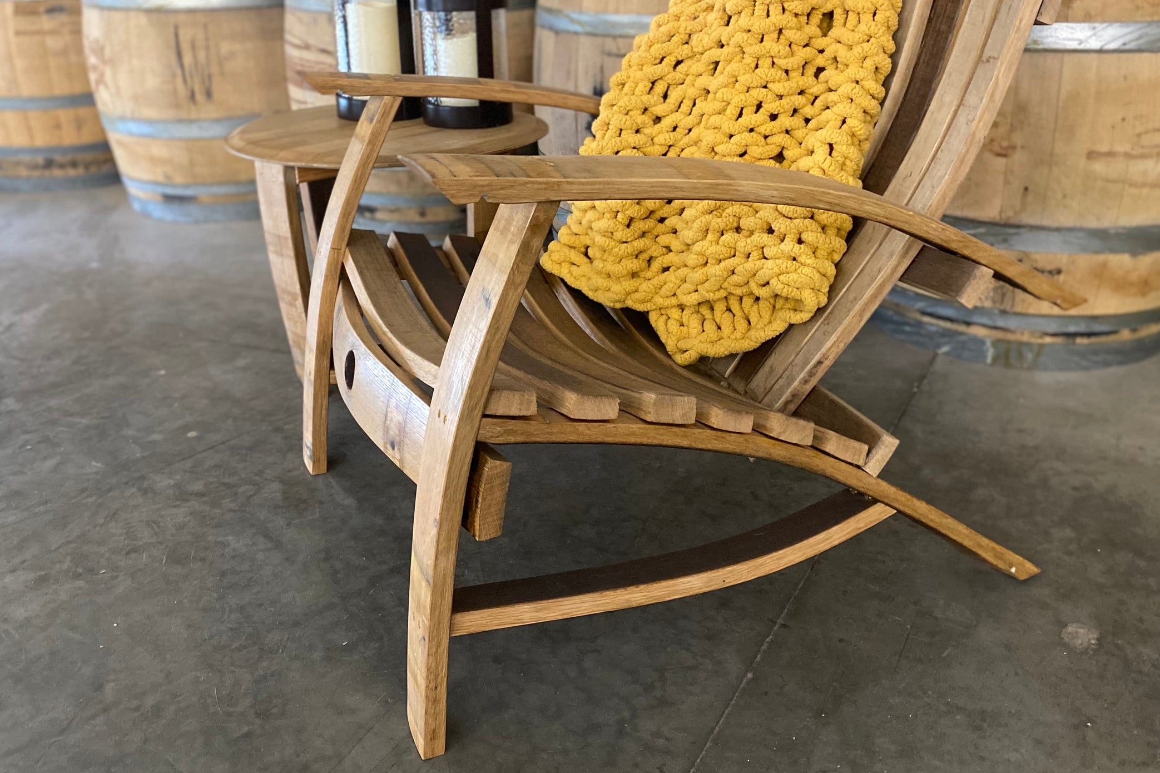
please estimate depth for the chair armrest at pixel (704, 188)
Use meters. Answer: It's 1.673 m away.
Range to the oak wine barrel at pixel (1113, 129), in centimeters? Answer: About 253.1 cm.
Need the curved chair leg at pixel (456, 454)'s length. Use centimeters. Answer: It comes to about 59.1 cm.
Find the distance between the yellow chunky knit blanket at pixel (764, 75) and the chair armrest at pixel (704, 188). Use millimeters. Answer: I get 476 mm.
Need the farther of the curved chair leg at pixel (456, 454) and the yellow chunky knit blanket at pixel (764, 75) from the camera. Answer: That's the yellow chunky knit blanket.
